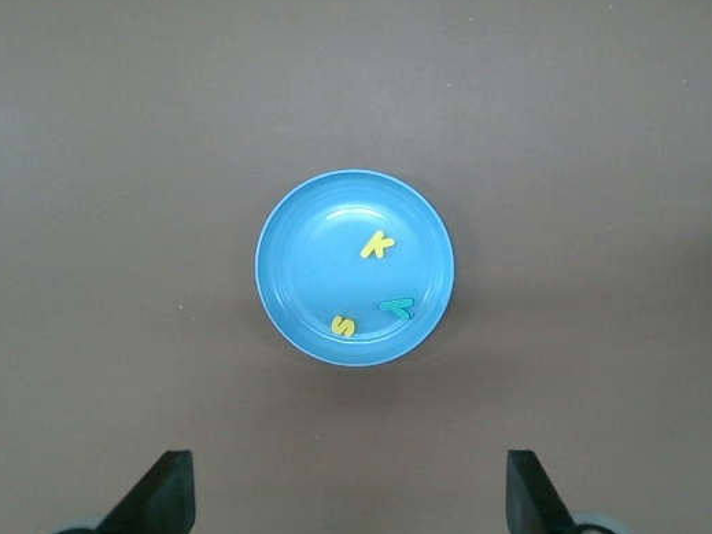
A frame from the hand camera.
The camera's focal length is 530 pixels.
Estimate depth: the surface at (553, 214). 528 mm
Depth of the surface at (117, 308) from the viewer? 580 mm
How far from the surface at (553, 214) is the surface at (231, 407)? 397 mm
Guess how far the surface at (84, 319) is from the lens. 584 mm
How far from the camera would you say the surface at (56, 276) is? 580 mm
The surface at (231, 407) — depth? 586 mm
